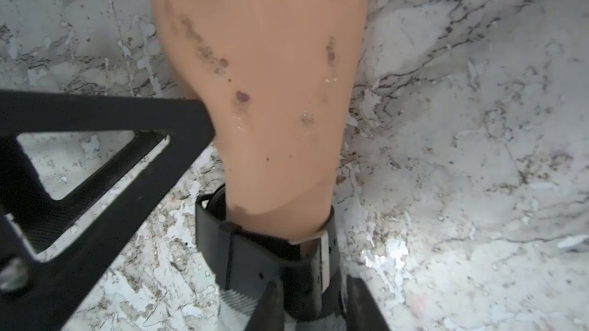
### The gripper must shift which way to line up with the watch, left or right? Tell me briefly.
For the watch, it's left.

